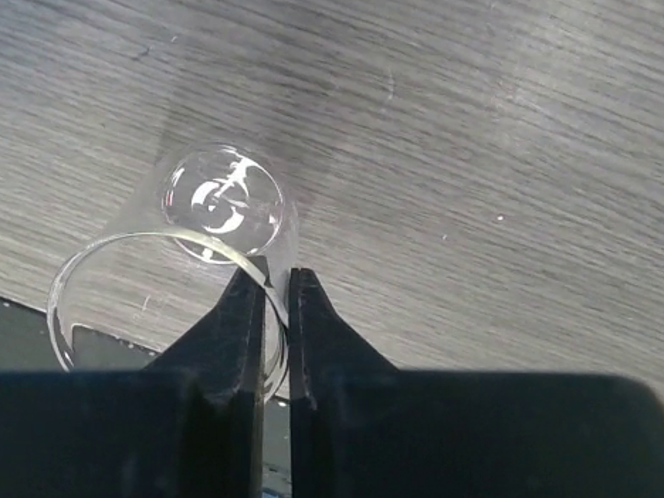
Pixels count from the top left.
Prompt: Report the depth value at the spot at (451, 44). In cm, please. Don't use digits.
Response: sixteen centimetres

Prompt: How far away from the viewer does the spot at (283, 212) sit? In cm, please. Don't use digits.
Response: nineteen centimetres

Prompt: Estimate the distance between the camera and the spot at (328, 196). In cm, please. Don't use digits.
Response: eighteen centimetres

Prompt: Which object, the spot at (249, 346) or the spot at (399, 92), has more distance to the camera?
Response: the spot at (399, 92)

Prompt: Depth to the spot at (84, 141), please. In cm, please. Don't use digits.
Response: eighteen centimetres

Prompt: What is the depth value of the spot at (169, 148)? In cm, please. Don't use digits.
Response: eighteen centimetres

